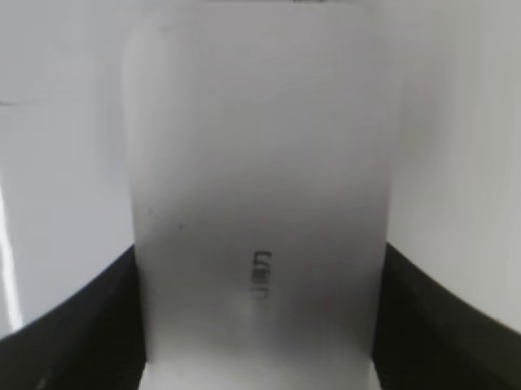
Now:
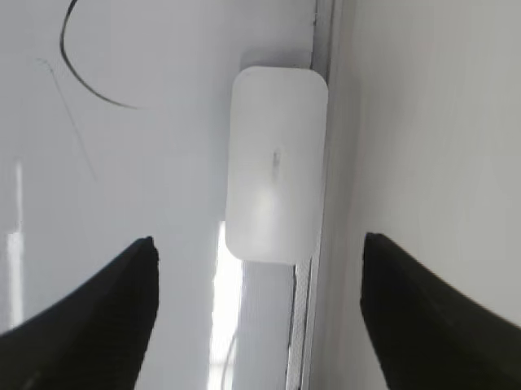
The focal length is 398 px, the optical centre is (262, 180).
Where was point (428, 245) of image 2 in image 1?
[489, 277]
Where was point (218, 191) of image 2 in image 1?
hidden
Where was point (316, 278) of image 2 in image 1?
hidden
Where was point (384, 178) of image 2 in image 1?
[418, 184]
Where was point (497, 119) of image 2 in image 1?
out of view
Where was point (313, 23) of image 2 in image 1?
out of view
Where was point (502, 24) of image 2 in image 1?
out of view
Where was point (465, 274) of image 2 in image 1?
out of view
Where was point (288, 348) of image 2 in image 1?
out of view
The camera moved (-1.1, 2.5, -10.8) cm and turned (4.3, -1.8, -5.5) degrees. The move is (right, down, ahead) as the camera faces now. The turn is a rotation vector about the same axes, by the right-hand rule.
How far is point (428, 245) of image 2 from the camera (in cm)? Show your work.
Match in image 1: (489, 277)
Lens distortion: small
With the camera's turn undone = (489, 277) rotated by (-4.3, 1.8, 5.5) degrees = (499, 334)
Shift in y = 334 − 245 = 89 px
Pixels from centre = 334 − 180 = 154 px
Depth = (focal length × move down − pixels from centre × move ahead) / shift = (398 × 2.5 − 154 × (-10.8)) / 89 = (995 − (-1663.2)) / 89 = 2658.2 / 89 = 29.9 cm
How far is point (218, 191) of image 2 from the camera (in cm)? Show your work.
Match in image 1: hidden, so can't triangulate
Estimated depth ≈ 29.2 cm
